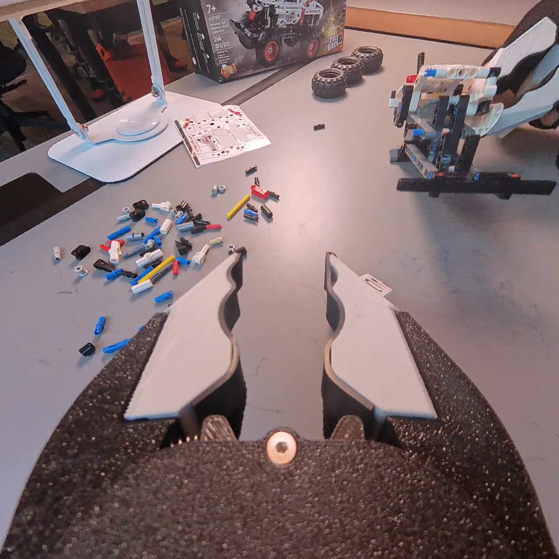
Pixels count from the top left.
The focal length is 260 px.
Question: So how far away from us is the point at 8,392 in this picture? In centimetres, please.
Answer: 19.6

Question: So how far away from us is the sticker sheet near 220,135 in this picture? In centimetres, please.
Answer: 37.4

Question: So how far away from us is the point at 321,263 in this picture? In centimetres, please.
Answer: 24.0

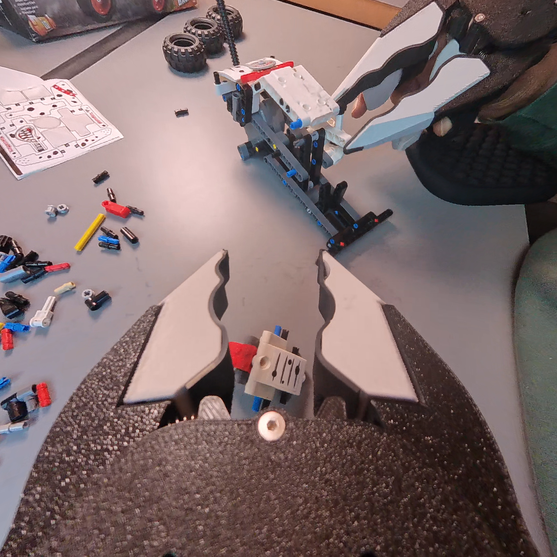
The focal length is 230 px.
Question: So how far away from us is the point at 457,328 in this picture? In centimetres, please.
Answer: 20.5

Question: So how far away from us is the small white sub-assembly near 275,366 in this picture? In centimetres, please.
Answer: 15.3

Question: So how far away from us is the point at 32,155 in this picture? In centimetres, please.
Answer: 23.6

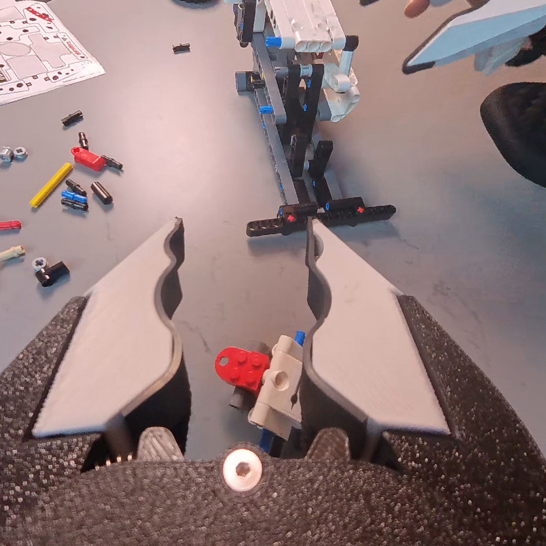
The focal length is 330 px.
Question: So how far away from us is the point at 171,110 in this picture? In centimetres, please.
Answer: 26.3

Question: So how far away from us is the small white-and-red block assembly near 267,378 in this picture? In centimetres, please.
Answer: 15.1

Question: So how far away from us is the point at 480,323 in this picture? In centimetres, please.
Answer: 21.3

